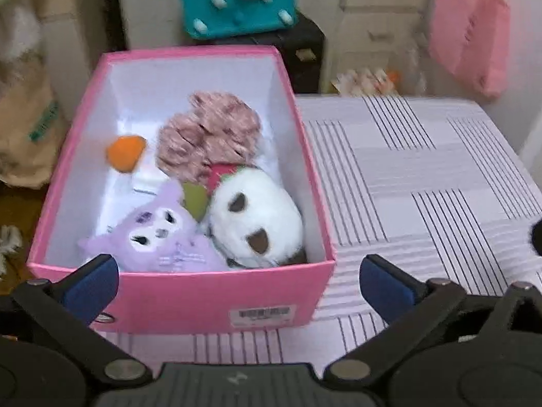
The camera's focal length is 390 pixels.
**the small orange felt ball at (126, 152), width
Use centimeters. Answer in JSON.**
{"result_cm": 3.9}

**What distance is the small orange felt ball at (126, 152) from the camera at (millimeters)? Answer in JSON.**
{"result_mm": 428}

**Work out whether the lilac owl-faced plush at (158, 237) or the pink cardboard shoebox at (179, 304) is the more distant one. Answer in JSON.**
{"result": "lilac owl-faced plush"}

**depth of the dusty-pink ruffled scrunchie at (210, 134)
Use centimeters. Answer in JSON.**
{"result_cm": 40.0}

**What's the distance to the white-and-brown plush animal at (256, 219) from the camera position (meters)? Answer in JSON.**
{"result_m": 0.302}

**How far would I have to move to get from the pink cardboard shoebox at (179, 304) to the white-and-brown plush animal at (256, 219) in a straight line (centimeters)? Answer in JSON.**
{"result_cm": 9.1}

